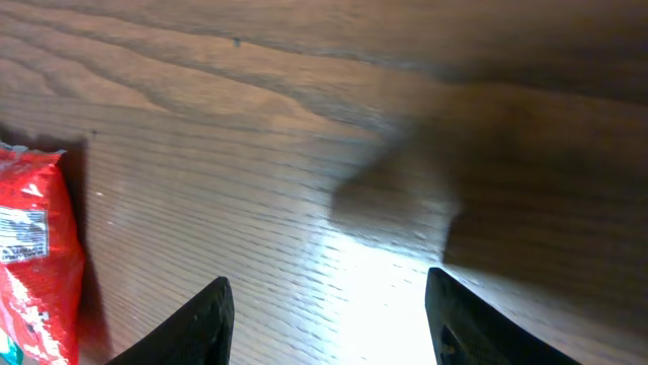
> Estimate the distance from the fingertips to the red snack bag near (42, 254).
Approx. 7.3 inches.
